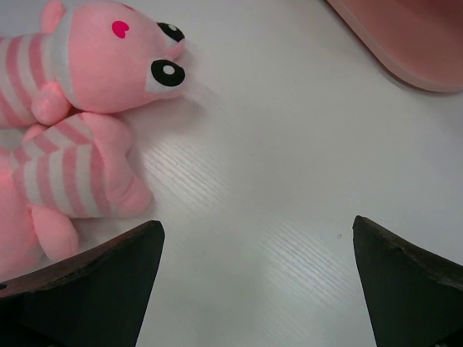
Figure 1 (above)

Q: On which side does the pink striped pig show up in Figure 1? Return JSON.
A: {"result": "left"}
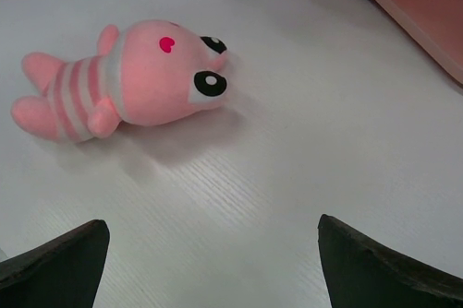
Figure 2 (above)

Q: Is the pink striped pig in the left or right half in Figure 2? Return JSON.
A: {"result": "left"}
